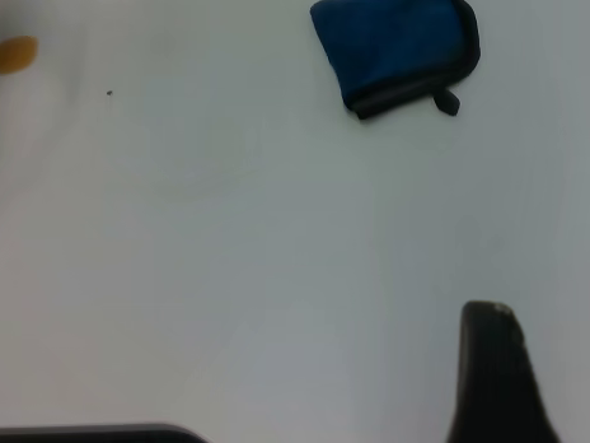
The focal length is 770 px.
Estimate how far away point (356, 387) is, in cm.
45.8
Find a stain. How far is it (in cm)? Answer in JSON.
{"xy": [12, 55], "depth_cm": 60.5}
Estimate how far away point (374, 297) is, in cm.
48.7
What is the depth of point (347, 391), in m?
0.457
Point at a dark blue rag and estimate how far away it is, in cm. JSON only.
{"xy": [399, 41], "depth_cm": 57.2}
